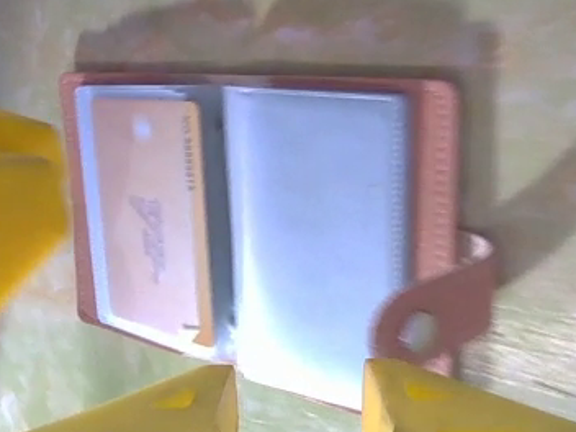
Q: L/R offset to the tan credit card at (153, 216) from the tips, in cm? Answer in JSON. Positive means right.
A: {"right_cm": -4.9}
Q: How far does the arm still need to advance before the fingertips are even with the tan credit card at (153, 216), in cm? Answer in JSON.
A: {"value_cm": 12.4}
